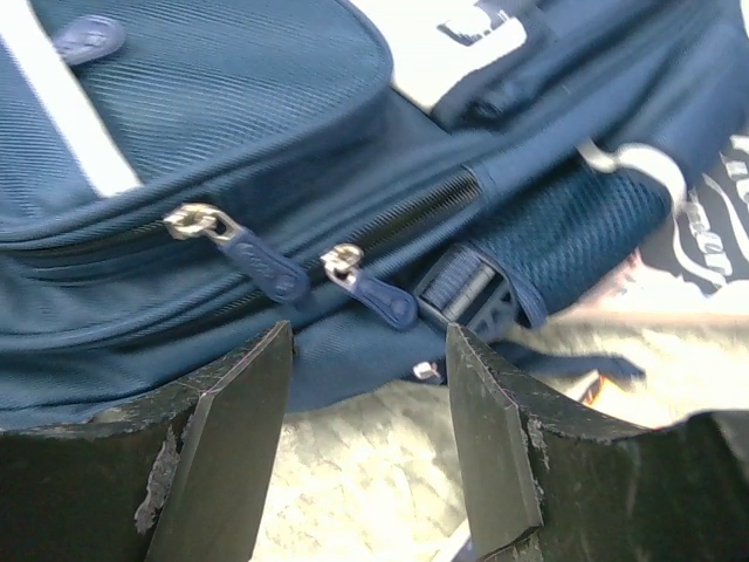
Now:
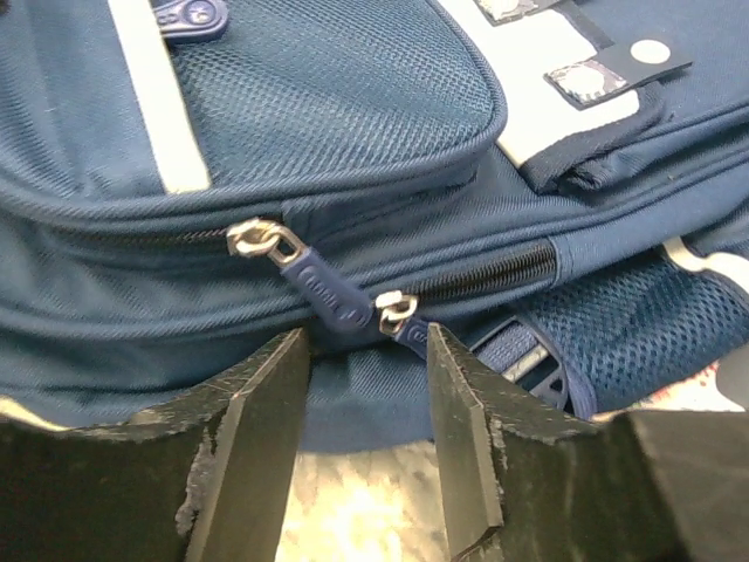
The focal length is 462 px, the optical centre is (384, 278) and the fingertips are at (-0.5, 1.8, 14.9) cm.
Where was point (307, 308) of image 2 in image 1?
[251, 282]
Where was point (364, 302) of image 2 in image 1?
[298, 270]
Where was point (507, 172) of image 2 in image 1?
[414, 117]
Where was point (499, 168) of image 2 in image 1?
[405, 115]
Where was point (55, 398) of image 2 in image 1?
[51, 413]
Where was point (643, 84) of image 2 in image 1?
[525, 14]
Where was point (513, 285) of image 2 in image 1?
[442, 215]
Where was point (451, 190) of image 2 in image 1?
[365, 144]
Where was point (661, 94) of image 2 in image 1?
[543, 19]
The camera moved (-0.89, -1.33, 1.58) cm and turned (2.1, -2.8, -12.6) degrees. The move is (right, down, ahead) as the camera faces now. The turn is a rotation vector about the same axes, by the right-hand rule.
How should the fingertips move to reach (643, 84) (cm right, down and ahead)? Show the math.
Same point in image 1: (525, 14)
Lens distortion: small
With the camera's turn undone = (525, 14) rotated by (-2.1, 2.8, 12.6) degrees = (600, 70)
Shift in x = 600 - 643 = -43 px
Pixels from centre = 600 - 384 = 216 px
Depth = (focal length · move right - pixels from centre · move ahead) / shift = (462 · (-0.89) - 216 · 1.58) / (-43) = (-411.18 - 341.28) / (-43) = -752.46 / (-43) = 17.5 cm
Right of the camera ≈ 10.0 cm
Down from the camera ≈ -7.4 cm
Offset = (right, down, depth) - fingertips = (10.0, -7.4, 17.5) - (-0.5, 1.8, 14.9) = (10.5, -9.2, 2.6) cm
If I closed now, would that point be between the fingertips? no
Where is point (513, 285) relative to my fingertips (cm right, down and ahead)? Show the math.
Same point in image 1: (442, 215)
Lens distortion: small
With the camera's turn undone = (442, 215) rotated by (-2.1, 2.8, 12.6) degrees = (475, 248)
Shift in x = 475 - 513 = -38 px
Pixels from centre = 475 - 384 = 91 px
Depth = (focal length · move right - pixels from centre · move ahead) / shift = (462 · (-0.89) - 91 · 1.58) / (-38) = (-411.18 - 143.78) / (-38) = -554.96 / (-38) = 14.6 cm
Right of the camera = (x - centre x) · depth / focal length = (513 - 384) · 14.6 / 462 = 4.1 cm
Down from the camera = (y - centre y) · depth / focal length = (285 - 278) · 14.6 / 462 = 0.2 cm
Offset = (right, down, depth) - fingertips = (4.1, 0.2, 14.6) - (-0.5, 1.8, 14.9) = (4.6, -1.6, -0.3) cm
If I closed now, would that point be between the fingertips? maybe
